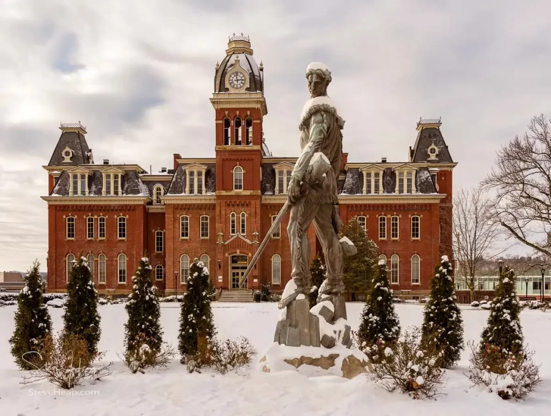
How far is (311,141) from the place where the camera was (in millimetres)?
7516

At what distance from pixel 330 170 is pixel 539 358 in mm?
8873

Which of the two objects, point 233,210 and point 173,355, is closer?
point 173,355

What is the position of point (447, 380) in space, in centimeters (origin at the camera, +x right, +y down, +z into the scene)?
(277, 279, 728)

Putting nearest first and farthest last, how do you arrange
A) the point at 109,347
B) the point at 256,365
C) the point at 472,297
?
the point at 256,365, the point at 109,347, the point at 472,297

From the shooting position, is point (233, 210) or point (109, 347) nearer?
point (109, 347)

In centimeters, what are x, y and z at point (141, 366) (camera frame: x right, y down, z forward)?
(-239, 282, 805)

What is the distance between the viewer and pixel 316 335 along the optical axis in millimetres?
7344

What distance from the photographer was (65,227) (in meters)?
37.7

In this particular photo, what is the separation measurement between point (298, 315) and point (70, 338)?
4151mm

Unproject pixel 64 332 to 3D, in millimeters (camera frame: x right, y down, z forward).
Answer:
(-5068, 2983, 10836)

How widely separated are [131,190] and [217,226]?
8.43m

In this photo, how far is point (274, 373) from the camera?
22.7ft

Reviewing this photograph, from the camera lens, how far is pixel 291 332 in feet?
24.0

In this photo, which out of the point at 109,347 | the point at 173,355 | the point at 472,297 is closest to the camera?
the point at 173,355

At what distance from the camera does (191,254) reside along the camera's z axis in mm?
37250

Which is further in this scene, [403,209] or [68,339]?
[403,209]

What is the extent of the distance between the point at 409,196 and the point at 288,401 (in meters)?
32.1

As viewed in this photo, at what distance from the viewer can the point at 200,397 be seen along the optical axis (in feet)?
20.8

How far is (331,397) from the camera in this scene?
20.2ft

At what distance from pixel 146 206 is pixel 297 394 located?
3416 cm

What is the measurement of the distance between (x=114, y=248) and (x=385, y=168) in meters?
23.5

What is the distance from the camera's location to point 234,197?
36.0 m
